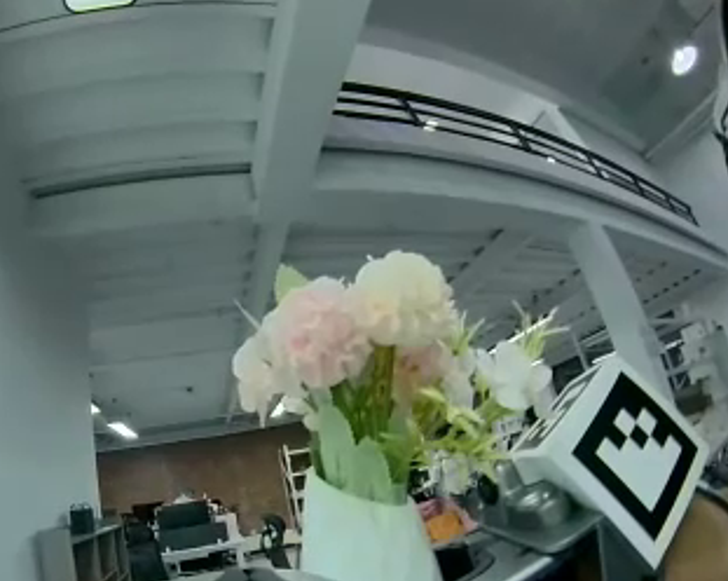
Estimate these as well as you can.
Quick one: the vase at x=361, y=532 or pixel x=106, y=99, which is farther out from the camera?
Pixel x=106, y=99.
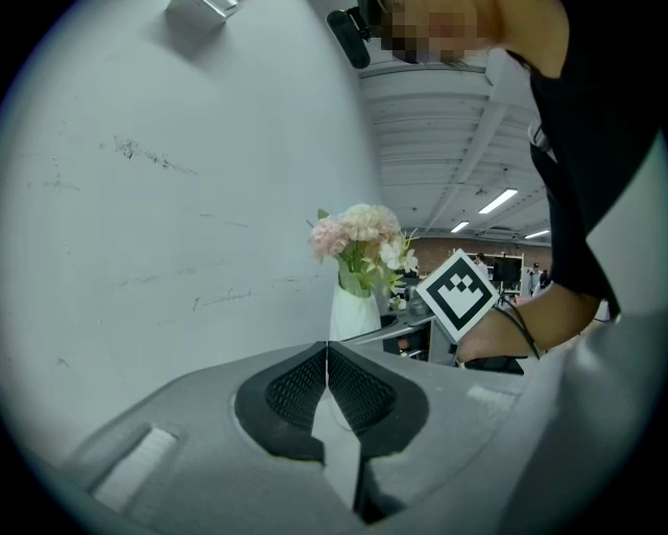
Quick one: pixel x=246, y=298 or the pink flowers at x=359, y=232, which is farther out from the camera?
Pixel x=246, y=298.
